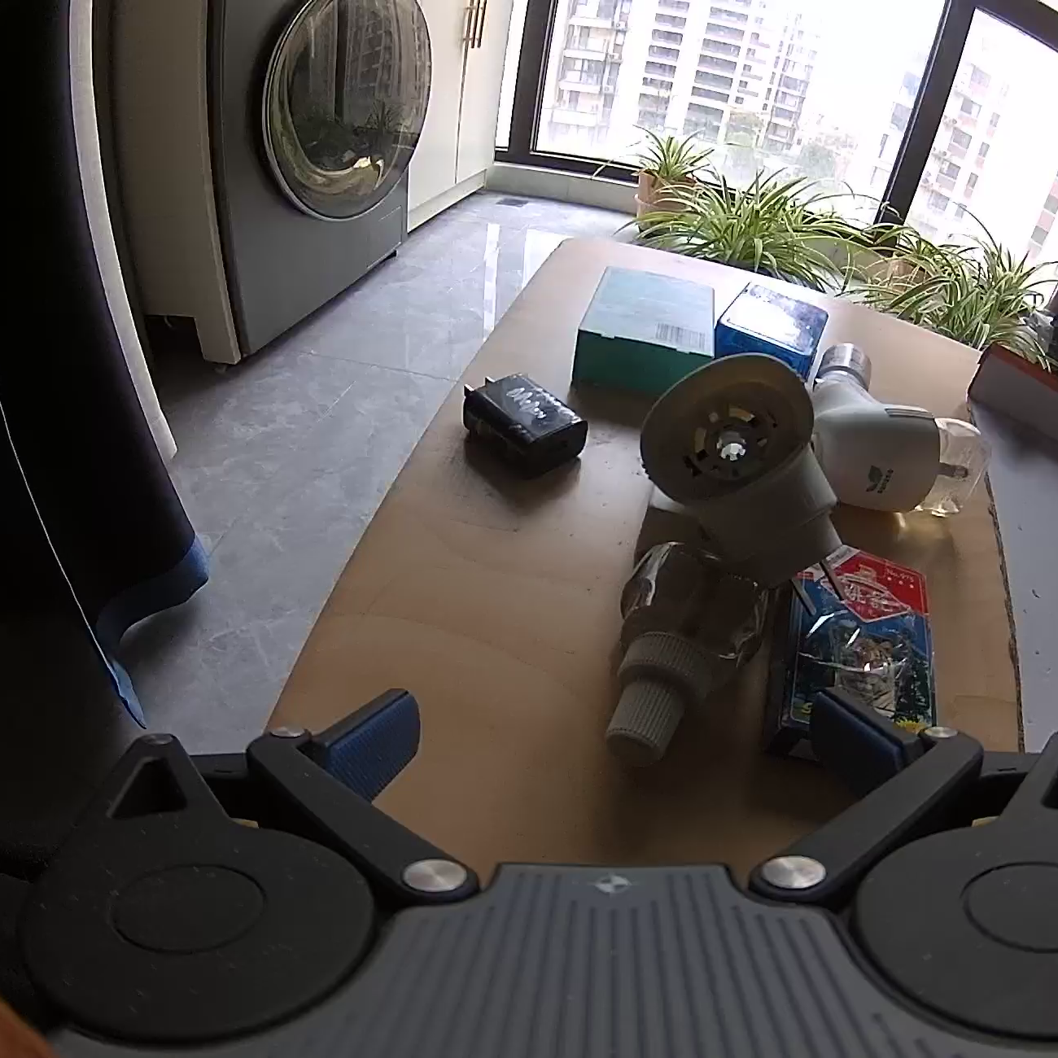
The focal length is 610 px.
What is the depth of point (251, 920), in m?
0.05
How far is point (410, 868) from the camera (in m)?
0.06
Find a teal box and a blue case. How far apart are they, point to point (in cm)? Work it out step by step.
Teal box: pixel (649, 328), depth ≈ 29.7 cm
Blue case: pixel (762, 321), depth ≈ 32.5 cm
Difference in the image plane ≈ 7.0 cm
Depth difference = 32.5 - 29.7 = 2.8 cm
Distance = sqrt(difference in the image plane^2 + depth difference^2) = sqrt(7.0^2 + 2.8^2) = 7.5 cm
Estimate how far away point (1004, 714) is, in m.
0.20
